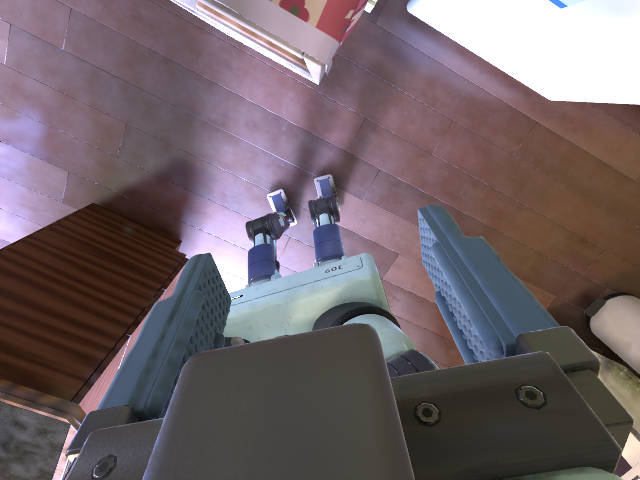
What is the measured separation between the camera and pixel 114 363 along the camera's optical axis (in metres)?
0.949

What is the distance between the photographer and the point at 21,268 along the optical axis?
3.319ft

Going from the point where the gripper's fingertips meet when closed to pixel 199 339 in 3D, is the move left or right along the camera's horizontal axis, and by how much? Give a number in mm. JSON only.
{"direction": "left", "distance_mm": 42}

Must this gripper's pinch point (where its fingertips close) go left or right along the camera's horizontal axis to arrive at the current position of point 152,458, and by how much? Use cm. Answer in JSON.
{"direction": "left", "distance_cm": 2.0}

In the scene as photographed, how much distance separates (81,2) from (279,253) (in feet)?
3.653

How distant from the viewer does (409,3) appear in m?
1.106

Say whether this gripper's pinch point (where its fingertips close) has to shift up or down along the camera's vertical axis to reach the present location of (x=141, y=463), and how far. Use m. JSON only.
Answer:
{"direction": "down", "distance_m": 0.034}

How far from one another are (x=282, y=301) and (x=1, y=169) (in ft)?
4.873

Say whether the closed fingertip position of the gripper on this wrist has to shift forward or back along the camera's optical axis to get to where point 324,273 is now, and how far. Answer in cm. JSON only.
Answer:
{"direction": "forward", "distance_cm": 47.5}

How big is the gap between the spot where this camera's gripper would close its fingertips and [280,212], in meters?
1.213

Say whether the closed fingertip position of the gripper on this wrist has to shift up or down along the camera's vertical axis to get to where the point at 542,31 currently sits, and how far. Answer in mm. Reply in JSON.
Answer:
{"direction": "up", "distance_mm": 475}

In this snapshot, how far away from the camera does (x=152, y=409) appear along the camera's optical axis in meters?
0.091

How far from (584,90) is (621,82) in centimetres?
17.4

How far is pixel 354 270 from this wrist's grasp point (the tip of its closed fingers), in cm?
45.6

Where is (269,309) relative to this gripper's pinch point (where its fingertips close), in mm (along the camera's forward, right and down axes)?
(452, -85, 111)

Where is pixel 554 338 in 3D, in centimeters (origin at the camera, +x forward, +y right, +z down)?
(7.9, 5.2, 2.2)

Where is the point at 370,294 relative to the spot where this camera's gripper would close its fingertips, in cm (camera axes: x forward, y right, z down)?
(43.9, 8.5, 8.3)

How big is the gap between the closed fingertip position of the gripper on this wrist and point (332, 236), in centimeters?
74.6

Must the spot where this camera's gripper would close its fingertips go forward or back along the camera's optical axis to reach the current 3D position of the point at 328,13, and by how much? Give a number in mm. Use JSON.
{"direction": "forward", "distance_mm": 95}

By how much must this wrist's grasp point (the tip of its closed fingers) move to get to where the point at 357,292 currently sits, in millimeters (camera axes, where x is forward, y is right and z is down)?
(438, 63, 80)
